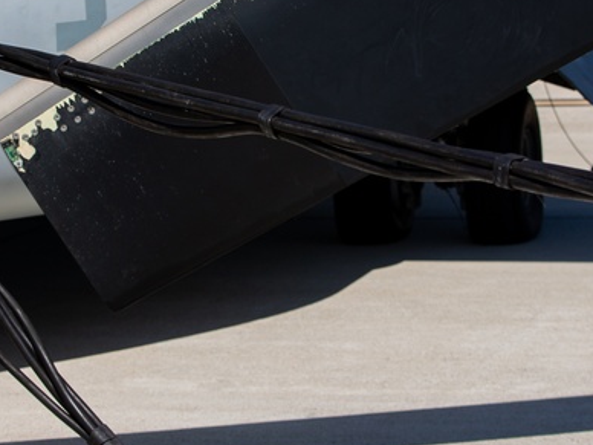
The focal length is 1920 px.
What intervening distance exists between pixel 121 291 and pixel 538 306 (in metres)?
2.22

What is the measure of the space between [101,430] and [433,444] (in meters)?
1.69

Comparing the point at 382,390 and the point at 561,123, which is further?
the point at 561,123

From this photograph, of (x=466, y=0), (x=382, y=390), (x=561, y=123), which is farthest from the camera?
(x=561, y=123)

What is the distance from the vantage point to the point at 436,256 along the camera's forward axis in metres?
7.99

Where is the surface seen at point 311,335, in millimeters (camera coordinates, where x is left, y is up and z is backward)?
(-50, -392, -6689)

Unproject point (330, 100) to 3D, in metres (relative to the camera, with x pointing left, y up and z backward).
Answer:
(-0.09, 0.33, -5.19)

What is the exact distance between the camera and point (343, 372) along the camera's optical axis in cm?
620

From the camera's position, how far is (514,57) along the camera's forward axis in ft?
16.7

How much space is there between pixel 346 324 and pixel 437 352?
1.63ft

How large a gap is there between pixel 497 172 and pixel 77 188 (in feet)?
7.42

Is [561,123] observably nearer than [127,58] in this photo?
No

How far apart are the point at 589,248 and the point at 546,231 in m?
0.41

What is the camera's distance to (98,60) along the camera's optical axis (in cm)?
537

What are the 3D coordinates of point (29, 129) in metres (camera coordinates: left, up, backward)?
(0.74, 0.26, -5.31)

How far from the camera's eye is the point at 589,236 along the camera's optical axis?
27.4 ft

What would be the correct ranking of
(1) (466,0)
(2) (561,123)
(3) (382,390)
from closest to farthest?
(1) (466,0), (3) (382,390), (2) (561,123)

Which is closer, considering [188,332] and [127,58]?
[127,58]

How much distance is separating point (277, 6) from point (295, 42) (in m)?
0.11

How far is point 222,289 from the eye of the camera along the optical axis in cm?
745

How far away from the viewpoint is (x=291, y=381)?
6.11 metres

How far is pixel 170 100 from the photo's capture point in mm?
3789

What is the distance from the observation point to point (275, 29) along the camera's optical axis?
5186 mm
